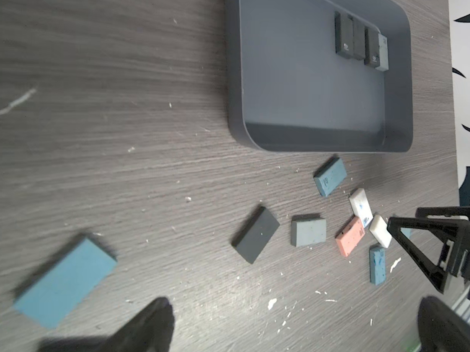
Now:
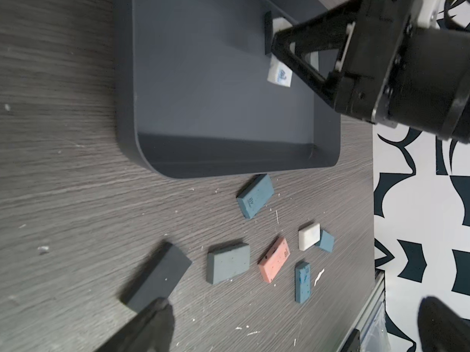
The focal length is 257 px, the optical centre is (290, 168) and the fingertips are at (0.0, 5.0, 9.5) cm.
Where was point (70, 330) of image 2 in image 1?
[202, 258]
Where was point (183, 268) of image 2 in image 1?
[273, 229]
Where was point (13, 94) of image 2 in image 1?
[173, 97]
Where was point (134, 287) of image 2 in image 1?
[240, 237]
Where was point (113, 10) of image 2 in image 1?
[225, 35]
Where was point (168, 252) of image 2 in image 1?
[262, 214]
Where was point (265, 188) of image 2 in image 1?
[339, 171]
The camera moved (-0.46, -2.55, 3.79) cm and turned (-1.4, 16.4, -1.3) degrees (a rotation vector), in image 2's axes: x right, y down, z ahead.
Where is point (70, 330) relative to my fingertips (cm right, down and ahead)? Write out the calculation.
Same point in image 1: (202, 258)
Lens distortion: small
Without the rotation = (202, 258) rotated by (1.4, -16.4, 1.3) degrees = (107, 261)
Parallax in y = 261 - 330 = -69 px
Pixels from centre = 261 - 168 = 93 px
Depth = (focal length · move down - pixels from centre · move ahead) / parallax = (257 · (-2.55) - 93 · 3.79) / (-69) = (-655.35 - 352.47) / (-69) = -1007.82 / (-69) = 14.6 cm
Right of the camera ≈ -12.6 cm
Down from the camera ≈ 8.7 cm
From the fingertips = (right, down, depth) - fingertips = (-12.6, 8.7, 14.6) - (0.0, 5.0, 9.5) = (-12.6, 3.7, 5.1) cm
Is that point where the fingertips would close? no
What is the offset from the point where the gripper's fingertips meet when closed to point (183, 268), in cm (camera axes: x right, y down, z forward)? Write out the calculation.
Same point in image 1: (273, 229)
Lens distortion: small
Without the rotation = (273, 229) rotated by (1.4, -16.4, 1.3) degrees = (194, 225)
Parallax in y = 225 - 268 = -43 px
Pixels from centre = 225 - 168 = 57 px
Depth = (focal length · move down - pixels from centre · move ahead) / parallax = (257 · (-2.55) - 57 · 3.79) / (-43) = (-655.35 - 216.03) / (-43) = -871.38 / (-43) = 20.3 cm
Right of the camera ≈ -8.5 cm
Down from the camera ≈ 7.5 cm
From the fingertips = (right, down, depth) - fingertips = (-8.5, 7.5, 20.3) - (0.0, 5.0, 9.5) = (-8.5, 2.5, 10.8) cm
Is that point where the fingertips would close? no
